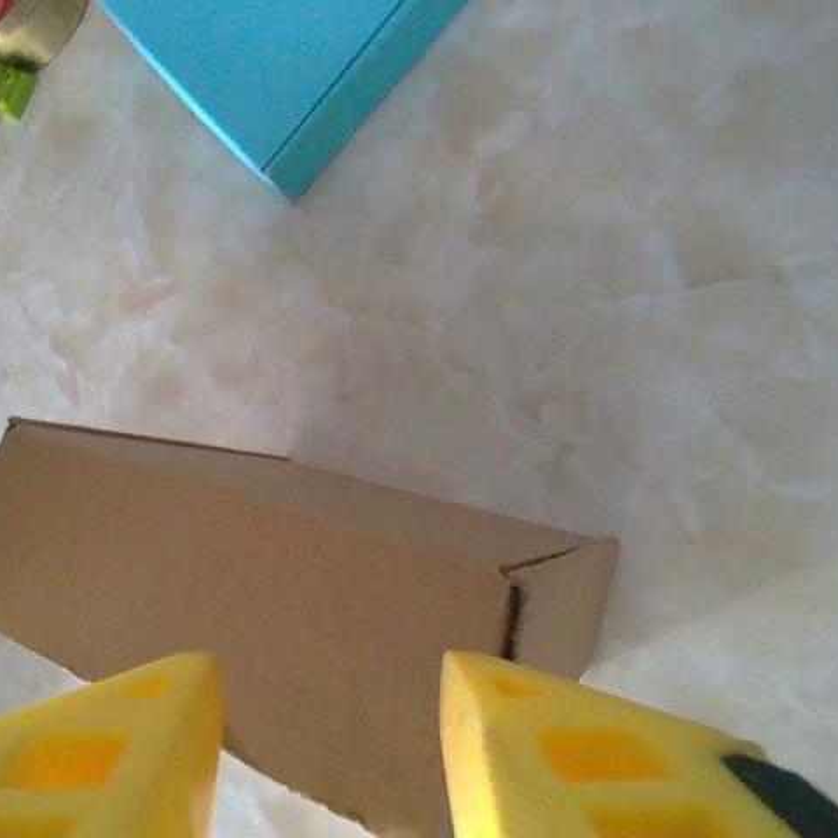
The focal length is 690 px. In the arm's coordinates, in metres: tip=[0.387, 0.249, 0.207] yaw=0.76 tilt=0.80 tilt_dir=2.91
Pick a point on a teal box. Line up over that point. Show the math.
Teal box: at (283, 77)
Where the gripper would land: (435, 652)
Offset right in the picture ≈ -0.112 m
Offset up in the picture ≈ 0.243 m
Picture right, in the arm's axes = (cos(yaw), sin(yaw)) = (cos(0.76), sin(0.76)) = (0.725, 0.689)
Picture up, in the arm's axes = (-sin(yaw), cos(yaw)) = (-0.689, 0.725)
Move = offset right × picture right + offset up × picture up = -0.112 × (0.725, 0.689) + 0.243 × (-0.689, 0.725) = (-0.249, 0.099) m
New position = tip + move = (0.387, 0.249) + (-0.249, 0.099) = (0.138, 0.348) m
Length of the move = √((-0.249)² + 0.099²) = 0.268 m
Lined up already (within 0.02 m)? 0.268 ≥ 0.02, so no
